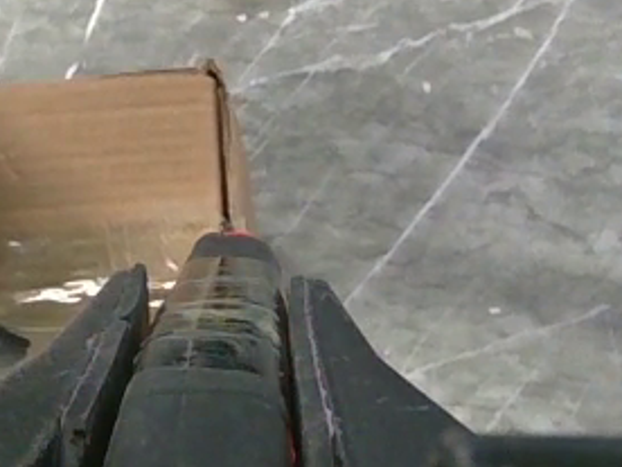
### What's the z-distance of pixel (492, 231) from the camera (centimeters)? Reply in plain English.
In this image, the depth of pixel (492, 231) is roughly 42.3 centimeters.

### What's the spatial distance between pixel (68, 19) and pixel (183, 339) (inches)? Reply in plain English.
Pixel (68, 19) and pixel (183, 339) sit about 15.1 inches from each other.

